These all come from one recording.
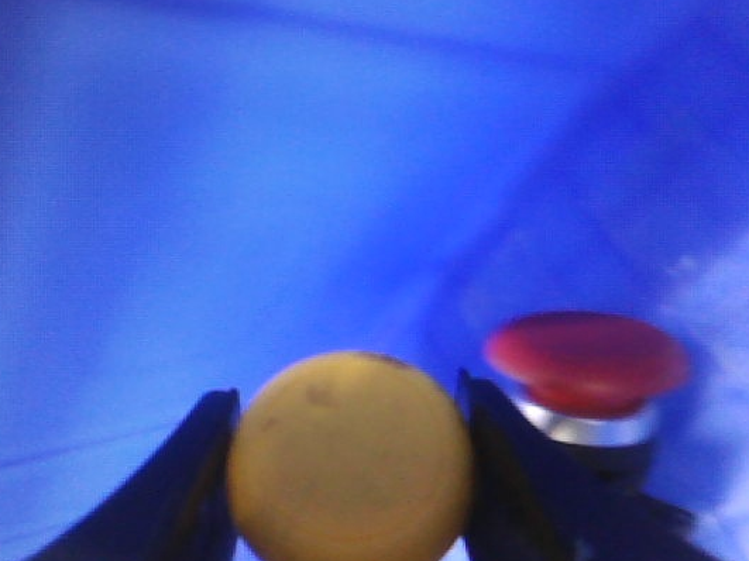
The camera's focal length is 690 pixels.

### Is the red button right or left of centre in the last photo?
right

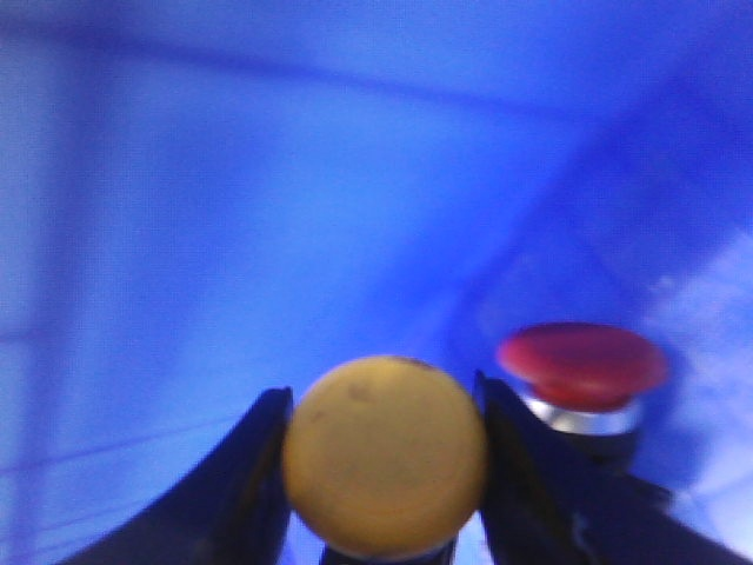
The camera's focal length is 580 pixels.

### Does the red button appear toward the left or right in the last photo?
right

